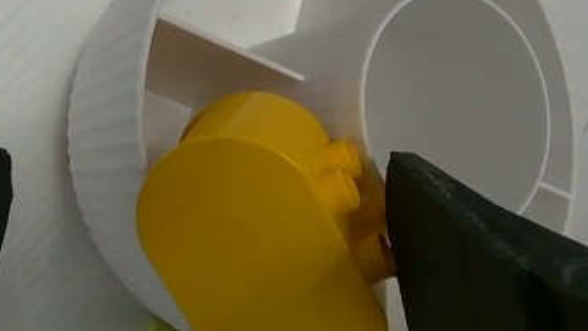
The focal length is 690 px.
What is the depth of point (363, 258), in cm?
13.1
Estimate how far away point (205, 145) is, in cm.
12.8
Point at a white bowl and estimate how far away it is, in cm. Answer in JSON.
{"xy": [117, 98], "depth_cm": 16.2}
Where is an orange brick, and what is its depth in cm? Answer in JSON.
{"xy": [259, 255], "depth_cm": 13.0}
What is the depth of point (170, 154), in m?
0.13
